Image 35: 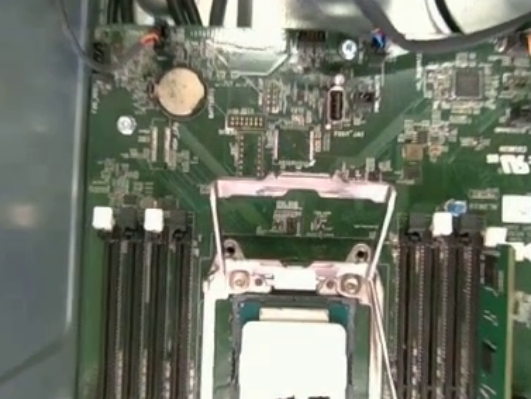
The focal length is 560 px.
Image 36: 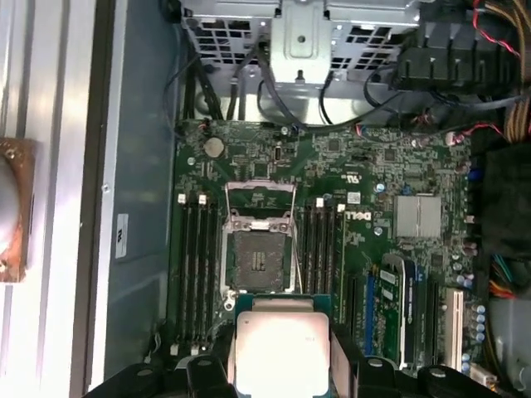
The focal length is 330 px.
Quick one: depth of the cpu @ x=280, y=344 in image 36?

Close to 14.8 cm.

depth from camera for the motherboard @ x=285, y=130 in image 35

It's roughly 24.0 cm from the lens.

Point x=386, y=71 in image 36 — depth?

35.1 cm or so.

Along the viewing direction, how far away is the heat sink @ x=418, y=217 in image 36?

About 32.8 cm.

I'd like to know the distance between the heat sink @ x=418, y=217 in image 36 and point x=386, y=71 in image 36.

About 15.9 cm, straight-line.

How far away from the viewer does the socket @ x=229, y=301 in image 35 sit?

The depth is 23.7 cm.

